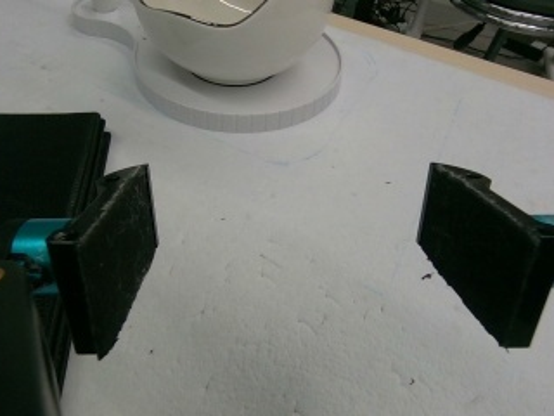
Q1. I'd like to know which is nearer the camera: the surface at <130, 189> or the surface at <352, 319>. Tell me briefly.
A1. The surface at <130, 189> is closest.

Q2. For my depth test, please say which of the surface at <68, 28> and the surface at <158, 139> is the farther object. Tell me briefly.
A2. The surface at <68, 28>.

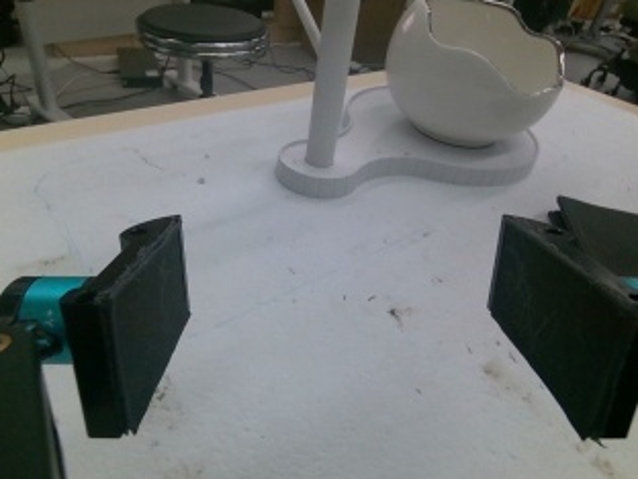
Q3. I'd like to know which is nearer the camera: the cracked-egg white bowl at pixel <475, 72> or the surface at <557, 351>. Tell me briefly.
A3. The surface at <557, 351> is closest.

Q4. For my depth test, please say which of the surface at <534, 271> and the surface at <489, 52> is the farther object. Tell me briefly.
A4. The surface at <489, 52>.

